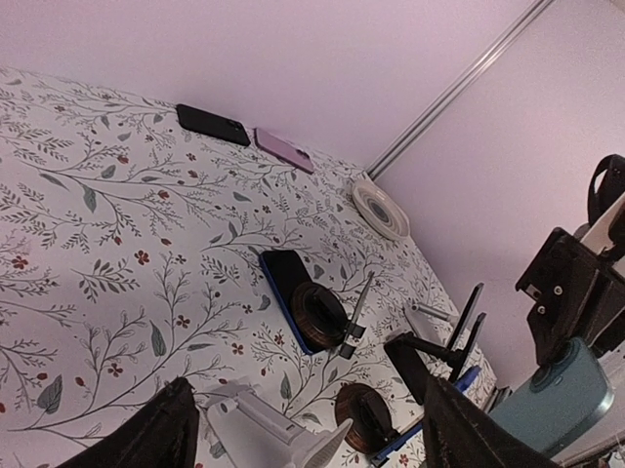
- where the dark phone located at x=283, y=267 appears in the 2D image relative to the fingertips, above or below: Above.
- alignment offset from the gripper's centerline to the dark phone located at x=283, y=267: Left 4 centimetres and down 14 centimetres.
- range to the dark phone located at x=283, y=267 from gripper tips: 34 centimetres.
